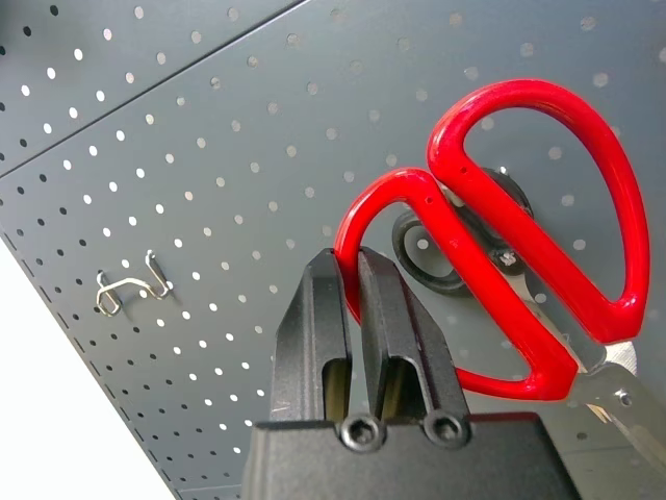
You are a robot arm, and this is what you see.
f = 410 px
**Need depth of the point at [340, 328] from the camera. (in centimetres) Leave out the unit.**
9.0

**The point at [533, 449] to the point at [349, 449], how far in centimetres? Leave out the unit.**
2.7

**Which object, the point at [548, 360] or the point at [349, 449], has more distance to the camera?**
point at [548, 360]

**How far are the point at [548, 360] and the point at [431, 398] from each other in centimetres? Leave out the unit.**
5.8

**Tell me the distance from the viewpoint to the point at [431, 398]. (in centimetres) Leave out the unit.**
7.5

